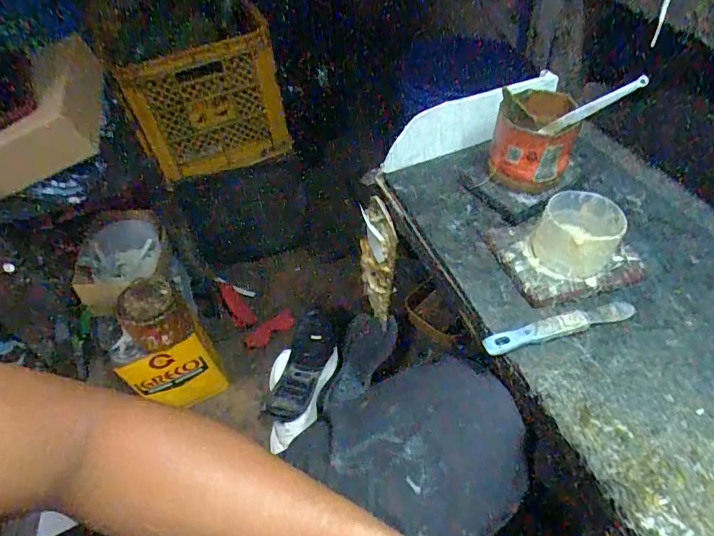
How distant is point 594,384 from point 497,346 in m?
0.08

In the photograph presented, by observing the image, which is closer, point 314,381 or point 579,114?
point 579,114

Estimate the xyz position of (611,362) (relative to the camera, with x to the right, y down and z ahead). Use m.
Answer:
(0.204, 0.075, 0.377)

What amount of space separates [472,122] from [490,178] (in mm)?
91

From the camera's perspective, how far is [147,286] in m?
0.85

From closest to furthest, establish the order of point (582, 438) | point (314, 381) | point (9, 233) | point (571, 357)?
point (582, 438), point (571, 357), point (9, 233), point (314, 381)

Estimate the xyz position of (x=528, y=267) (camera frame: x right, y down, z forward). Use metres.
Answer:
(0.159, -0.001, 0.436)

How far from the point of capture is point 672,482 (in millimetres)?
311

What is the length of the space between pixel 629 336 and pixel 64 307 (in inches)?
37.03

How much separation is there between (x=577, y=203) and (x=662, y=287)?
0.350 feet

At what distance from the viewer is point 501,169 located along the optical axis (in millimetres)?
486

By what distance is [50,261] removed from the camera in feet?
2.79

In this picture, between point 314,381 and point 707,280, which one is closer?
point 707,280

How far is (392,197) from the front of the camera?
53.5cm

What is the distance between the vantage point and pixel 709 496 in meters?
0.30

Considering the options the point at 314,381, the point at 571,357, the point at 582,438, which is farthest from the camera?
the point at 314,381

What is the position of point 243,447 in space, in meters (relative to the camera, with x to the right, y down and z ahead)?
(-0.080, 0.127, 0.332)

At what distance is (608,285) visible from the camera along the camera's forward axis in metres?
0.42

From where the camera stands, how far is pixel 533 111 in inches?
18.01

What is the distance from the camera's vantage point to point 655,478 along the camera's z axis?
31.3cm

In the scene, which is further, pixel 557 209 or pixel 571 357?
pixel 557 209

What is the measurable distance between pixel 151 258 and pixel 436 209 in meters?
0.76
